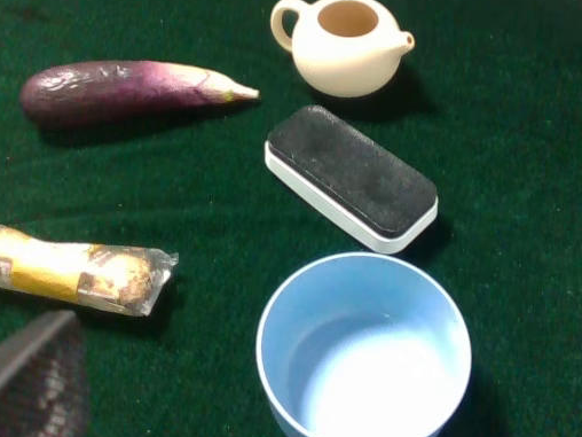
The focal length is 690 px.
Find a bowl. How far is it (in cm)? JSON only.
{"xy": [364, 342], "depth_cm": 42.2}
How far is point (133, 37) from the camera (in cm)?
61.0
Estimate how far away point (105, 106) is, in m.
0.521
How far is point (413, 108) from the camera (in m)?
0.559
